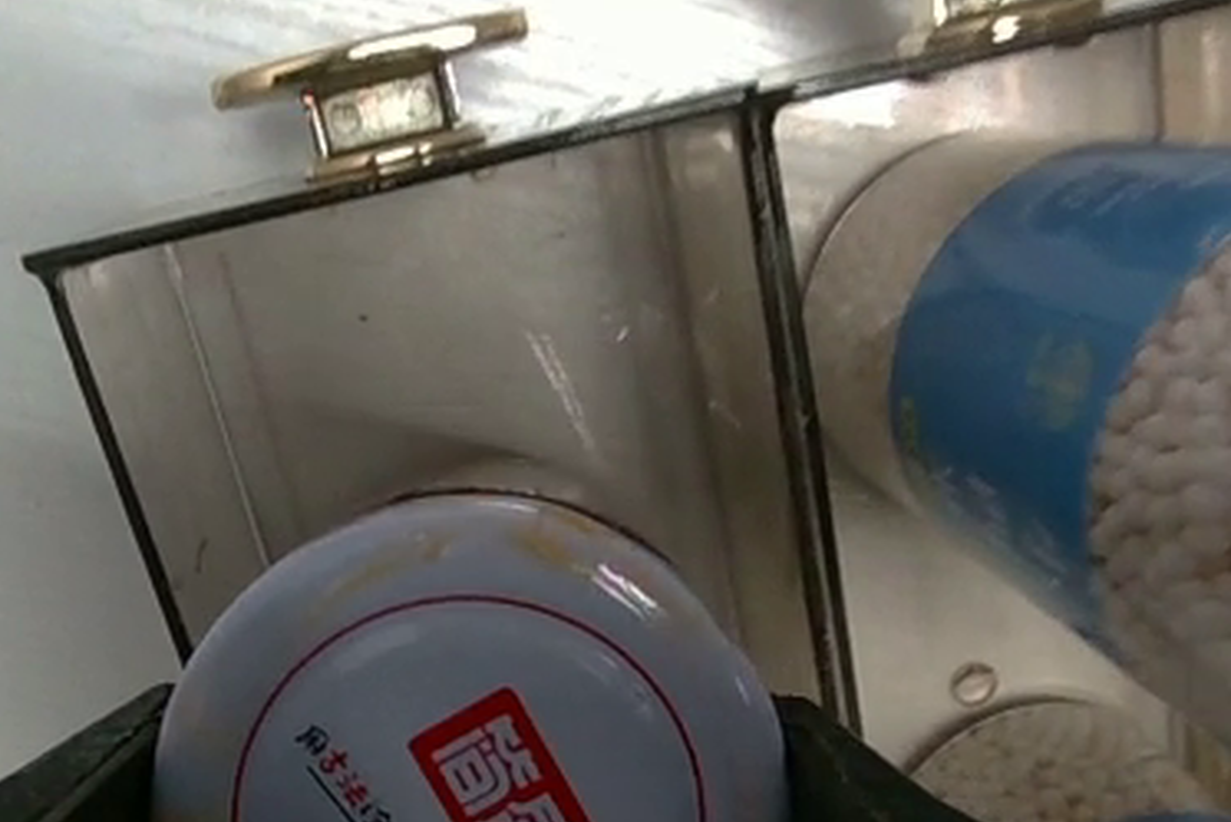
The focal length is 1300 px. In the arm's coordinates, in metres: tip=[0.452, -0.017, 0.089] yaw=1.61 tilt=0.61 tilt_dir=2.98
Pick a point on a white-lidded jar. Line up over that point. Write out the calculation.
White-lidded jar: at (476, 807)
Where the gripper would land: (480, 723)
Offset right in the image ≈ -0.003 m
Offset up in the image ≈ 0.004 m
Image right, in the arm's axes = (cos(yaw), sin(yaw)) = (cos(1.61), sin(1.61)) = (-0.039, 0.999)
Image up, in the arm's axes = (-sin(yaw), cos(yaw)) = (-0.999, -0.039)
Move = offset right * image right + offset up * image up = -0.003 * (-0.039, 0.999) + 0.004 * (-0.999, -0.039) = (-0.004, -0.003) m
Target = tip + move = (0.452, -0.017) + (-0.004, -0.003) = (0.448, -0.020) m
Distance to move = sqrt((-0.004)^2 + (-0.003)^2) = 0.005 m
Lined up before the move (within 0.02 m)? 0.005 < 0.02, so yes
